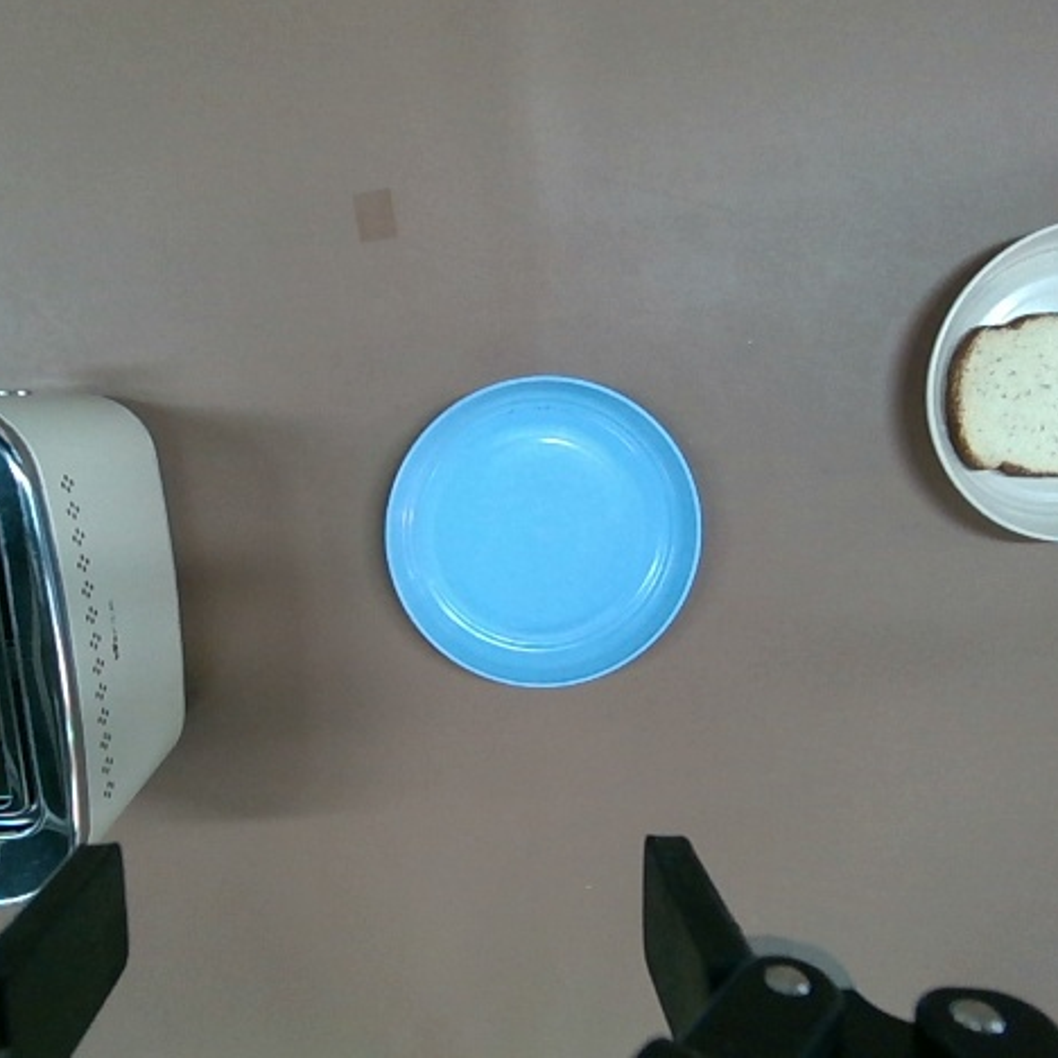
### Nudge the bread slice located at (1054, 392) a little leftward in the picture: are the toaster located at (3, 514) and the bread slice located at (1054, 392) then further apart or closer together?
closer together

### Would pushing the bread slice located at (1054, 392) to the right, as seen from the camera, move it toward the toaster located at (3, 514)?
no

